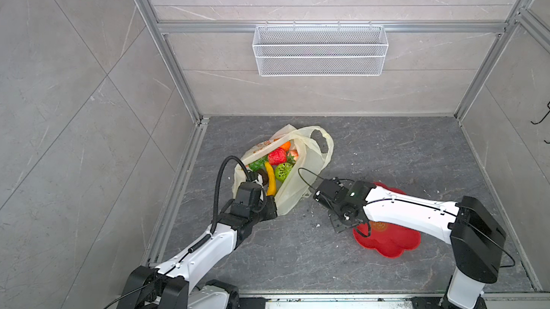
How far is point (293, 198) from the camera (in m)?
0.926
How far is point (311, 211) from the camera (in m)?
0.944
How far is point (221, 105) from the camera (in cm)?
122.4
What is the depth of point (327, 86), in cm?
114.3
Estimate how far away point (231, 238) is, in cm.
59.2
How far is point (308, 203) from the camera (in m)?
0.961
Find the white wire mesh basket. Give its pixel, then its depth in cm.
(297, 57), 94.5 cm
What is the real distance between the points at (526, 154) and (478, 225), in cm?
55.5
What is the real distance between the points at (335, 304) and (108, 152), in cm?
75.6
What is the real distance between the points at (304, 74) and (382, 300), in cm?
74.3
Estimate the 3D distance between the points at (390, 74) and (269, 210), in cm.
69.9
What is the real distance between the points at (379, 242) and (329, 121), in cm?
55.3
